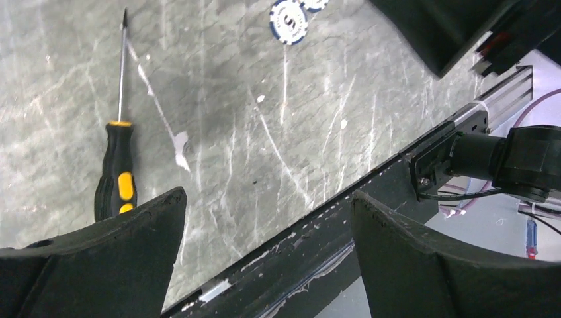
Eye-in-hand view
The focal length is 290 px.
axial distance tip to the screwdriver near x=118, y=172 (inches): 1.3
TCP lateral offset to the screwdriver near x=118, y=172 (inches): left by 4.1
